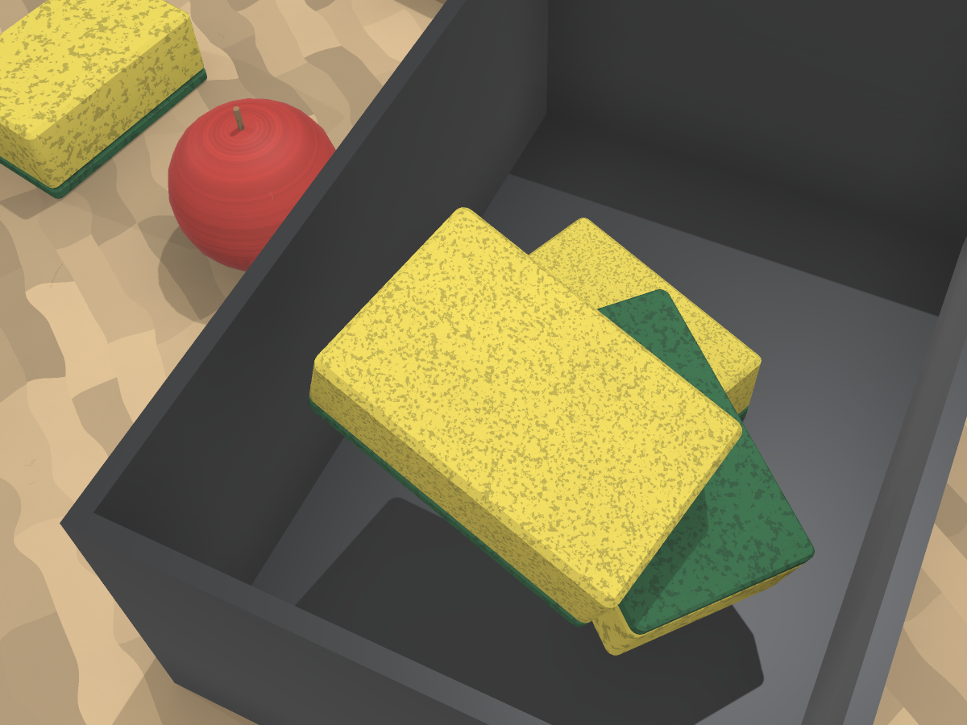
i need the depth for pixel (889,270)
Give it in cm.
The image puts pixel (889,270) at a depth of 49.1 cm.
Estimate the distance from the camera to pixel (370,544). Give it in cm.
From the lens, pixel (370,544) is about 43.0 cm away.
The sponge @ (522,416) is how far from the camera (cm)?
The sponge @ (522,416) has a depth from the camera of 32.8 cm.
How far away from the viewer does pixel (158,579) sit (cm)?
Pixel (158,579) has a depth from the camera of 30.7 cm.
